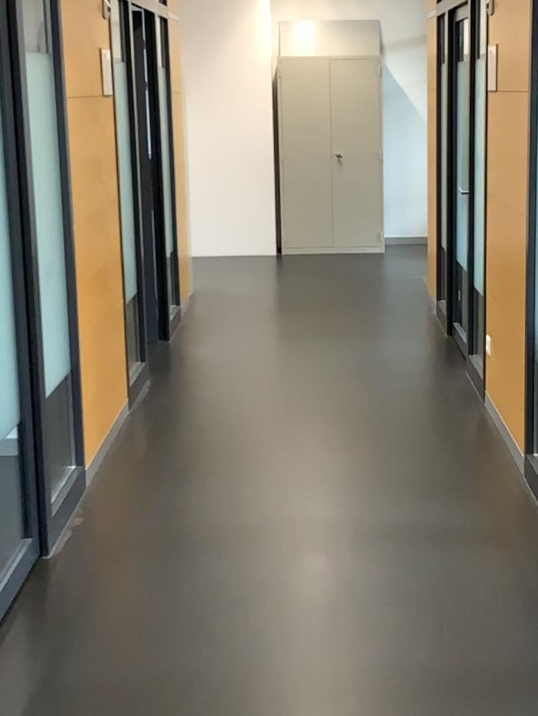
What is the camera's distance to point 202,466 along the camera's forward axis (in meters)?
4.88

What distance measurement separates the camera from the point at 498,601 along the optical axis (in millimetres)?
3551

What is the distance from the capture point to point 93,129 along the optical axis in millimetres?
4545

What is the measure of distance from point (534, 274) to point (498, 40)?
1.08 metres

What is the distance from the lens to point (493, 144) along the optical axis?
4.83 meters

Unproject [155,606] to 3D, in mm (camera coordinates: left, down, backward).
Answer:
(351, 775, -3606)

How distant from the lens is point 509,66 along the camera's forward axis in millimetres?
4467

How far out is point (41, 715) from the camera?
3.04 meters

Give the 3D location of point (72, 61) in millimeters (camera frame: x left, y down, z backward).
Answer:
(760, -1148, -4268)

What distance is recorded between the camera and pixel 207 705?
3.04m

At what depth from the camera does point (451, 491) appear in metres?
4.50

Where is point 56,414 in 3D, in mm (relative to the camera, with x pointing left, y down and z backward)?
(785, 205, -4236)

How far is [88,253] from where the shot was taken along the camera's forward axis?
4736mm
